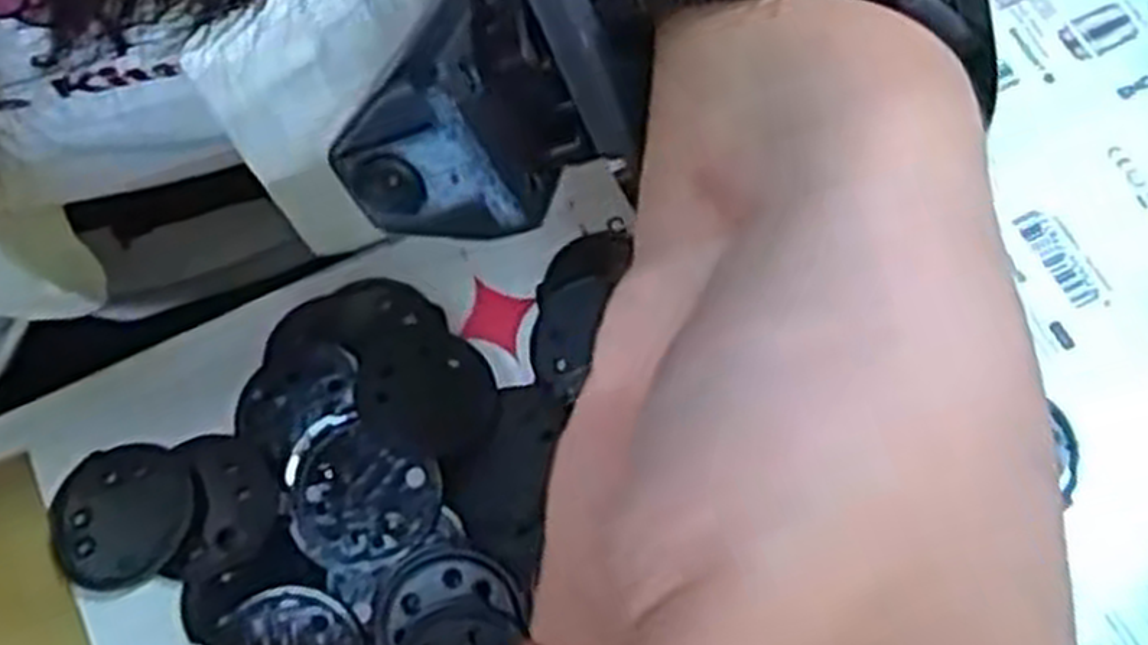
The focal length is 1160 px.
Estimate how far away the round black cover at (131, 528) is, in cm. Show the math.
Edges: (122, 446), (122, 592)
Actual span ≈ 3.0 cm
Span in the image = 592 - 446 = 146 px
Distance = focal length · actual span / span in the image = 1160 · 3.0 / 146 = 23.8 cm
